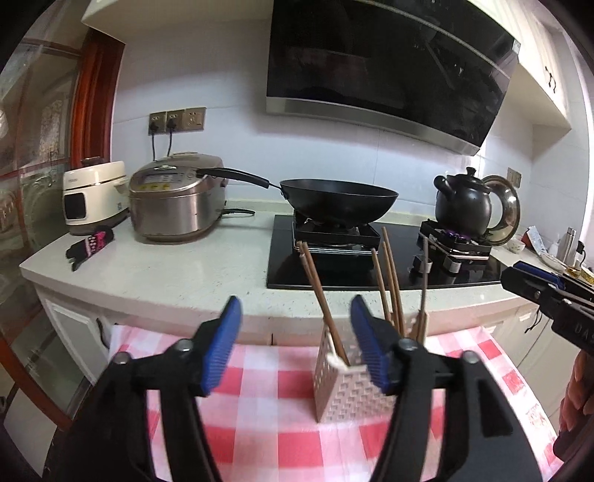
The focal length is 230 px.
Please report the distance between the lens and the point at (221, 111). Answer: Its depth is about 0.725 metres.
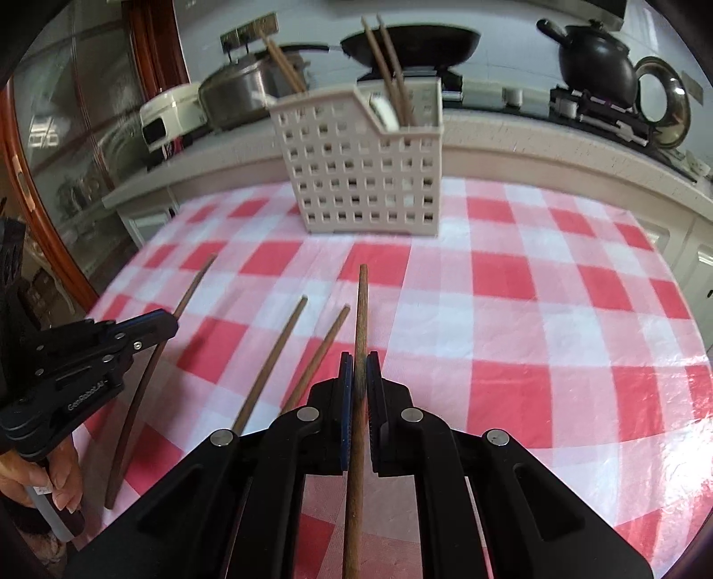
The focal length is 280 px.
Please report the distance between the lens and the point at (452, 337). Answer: Its depth is about 0.178 metres.
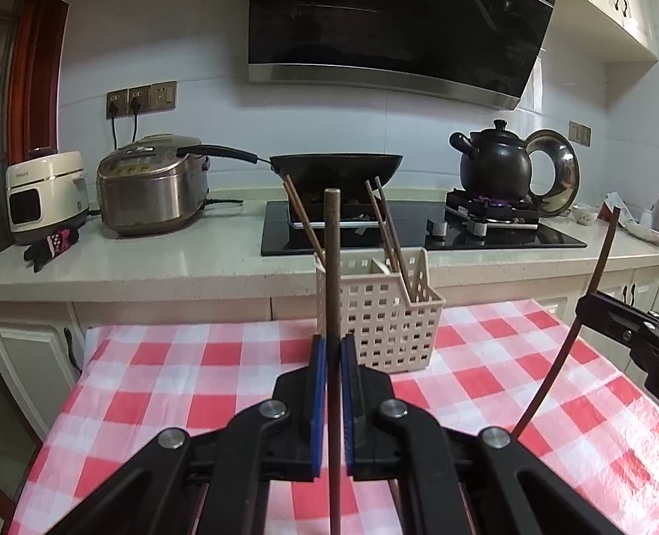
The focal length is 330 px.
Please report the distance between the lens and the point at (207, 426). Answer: Its depth is about 0.315 metres.
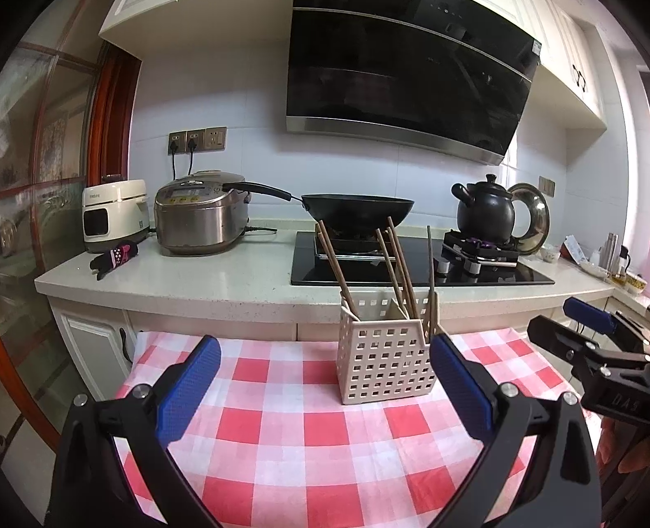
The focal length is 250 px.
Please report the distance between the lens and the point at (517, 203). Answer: Its depth is about 0.835 metres.
